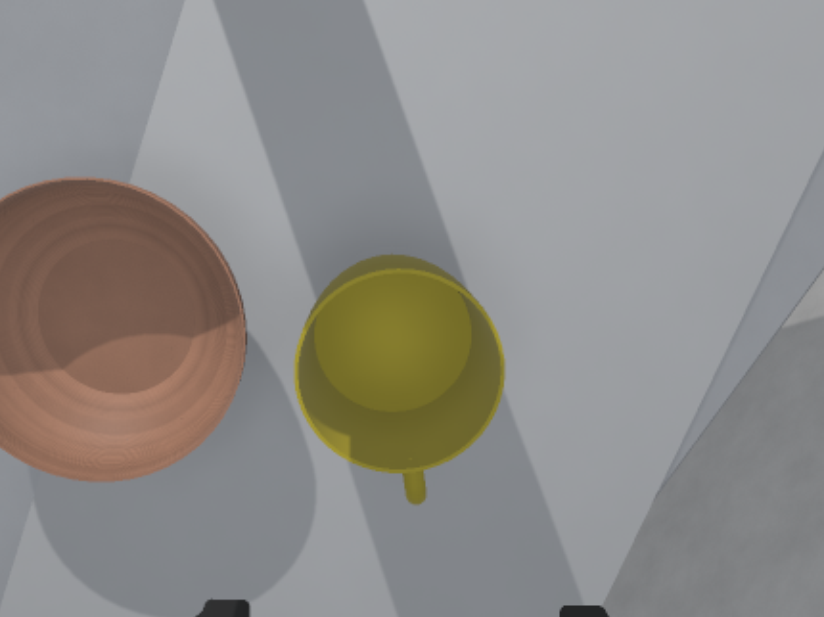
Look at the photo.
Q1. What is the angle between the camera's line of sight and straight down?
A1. Approximately 11°.

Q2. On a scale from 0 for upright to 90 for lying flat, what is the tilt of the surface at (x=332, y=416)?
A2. Approximately 2°.

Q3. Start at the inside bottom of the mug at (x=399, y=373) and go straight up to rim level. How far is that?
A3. Approximately 7.7 cm.

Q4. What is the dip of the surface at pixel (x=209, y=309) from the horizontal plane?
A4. Approximately 34°.

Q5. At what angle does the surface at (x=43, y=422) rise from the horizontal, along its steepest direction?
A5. Approximately 50°.

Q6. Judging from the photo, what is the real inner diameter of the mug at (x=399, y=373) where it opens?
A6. Approximately 8.7 cm.

